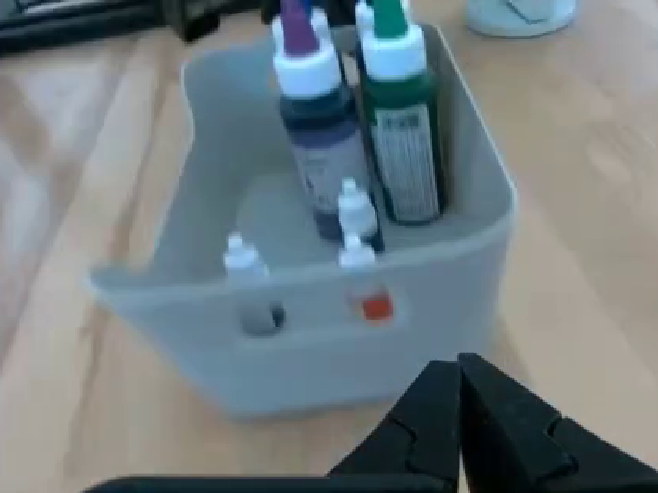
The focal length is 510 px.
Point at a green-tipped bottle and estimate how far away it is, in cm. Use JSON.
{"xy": [399, 85], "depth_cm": 21.6}
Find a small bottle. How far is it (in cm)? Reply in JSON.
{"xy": [358, 214], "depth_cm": 22.8}
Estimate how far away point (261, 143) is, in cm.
29.7
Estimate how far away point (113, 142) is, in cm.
39.1
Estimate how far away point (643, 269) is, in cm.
24.6
